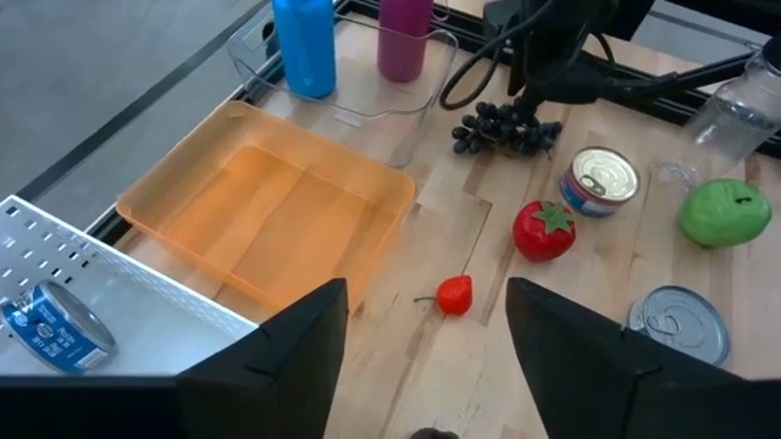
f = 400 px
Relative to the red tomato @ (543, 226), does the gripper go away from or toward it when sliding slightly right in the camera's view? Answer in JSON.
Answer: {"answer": "toward"}
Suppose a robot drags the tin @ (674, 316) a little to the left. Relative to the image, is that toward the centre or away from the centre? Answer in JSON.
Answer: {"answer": "toward the centre"}
